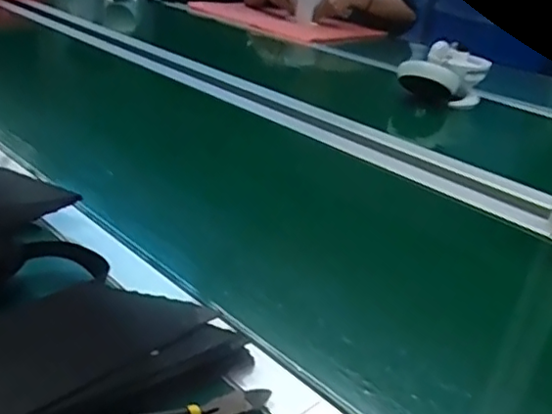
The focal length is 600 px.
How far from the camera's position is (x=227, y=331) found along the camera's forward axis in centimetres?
43.1

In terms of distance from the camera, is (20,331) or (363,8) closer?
(20,331)

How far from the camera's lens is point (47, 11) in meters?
1.622

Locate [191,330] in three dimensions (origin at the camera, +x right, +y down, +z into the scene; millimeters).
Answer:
(-61, 89, 427)

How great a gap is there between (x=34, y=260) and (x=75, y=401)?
0.180 m

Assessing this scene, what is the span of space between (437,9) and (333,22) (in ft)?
2.962

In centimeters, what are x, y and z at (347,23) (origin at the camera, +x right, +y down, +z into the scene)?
(21.2, -54.0, 175.5)

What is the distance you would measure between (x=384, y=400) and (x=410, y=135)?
2.710ft

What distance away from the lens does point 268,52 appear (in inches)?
68.60

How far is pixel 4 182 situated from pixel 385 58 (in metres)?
1.417

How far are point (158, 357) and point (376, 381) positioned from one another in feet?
0.536

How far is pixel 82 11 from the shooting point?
95.77 inches

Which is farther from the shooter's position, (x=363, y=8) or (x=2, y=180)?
(x=363, y=8)

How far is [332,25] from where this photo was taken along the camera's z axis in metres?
1.739

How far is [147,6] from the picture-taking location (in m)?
1.890

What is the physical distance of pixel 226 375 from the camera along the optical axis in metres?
0.426

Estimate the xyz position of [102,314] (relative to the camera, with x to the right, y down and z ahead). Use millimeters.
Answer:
(-124, 77, 425)

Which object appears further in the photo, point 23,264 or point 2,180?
point 2,180

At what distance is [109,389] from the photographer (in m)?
0.372

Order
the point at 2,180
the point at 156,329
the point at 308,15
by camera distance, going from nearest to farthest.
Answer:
the point at 156,329 < the point at 2,180 < the point at 308,15

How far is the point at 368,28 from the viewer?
1.758 metres

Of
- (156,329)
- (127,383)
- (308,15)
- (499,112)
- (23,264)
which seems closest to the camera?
(127,383)

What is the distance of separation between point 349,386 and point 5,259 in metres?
0.290
